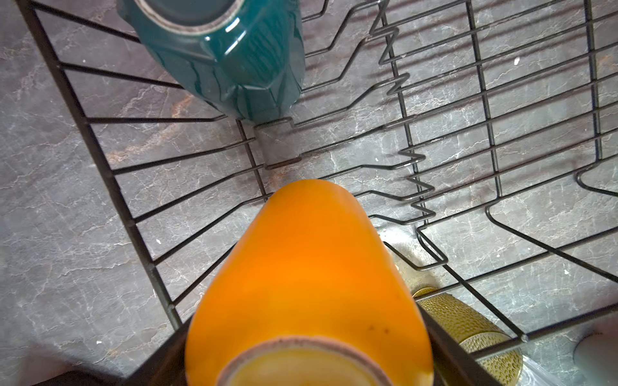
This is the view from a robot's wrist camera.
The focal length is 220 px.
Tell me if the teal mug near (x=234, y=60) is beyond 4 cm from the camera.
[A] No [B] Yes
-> [B]
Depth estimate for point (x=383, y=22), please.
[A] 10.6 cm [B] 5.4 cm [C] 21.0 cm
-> [C]
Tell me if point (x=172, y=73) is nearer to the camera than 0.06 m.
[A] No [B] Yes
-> [A]
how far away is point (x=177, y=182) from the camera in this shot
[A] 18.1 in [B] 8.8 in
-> [B]
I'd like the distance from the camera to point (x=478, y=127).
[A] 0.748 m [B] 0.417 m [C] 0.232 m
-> [C]
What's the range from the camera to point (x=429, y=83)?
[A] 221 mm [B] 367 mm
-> [A]
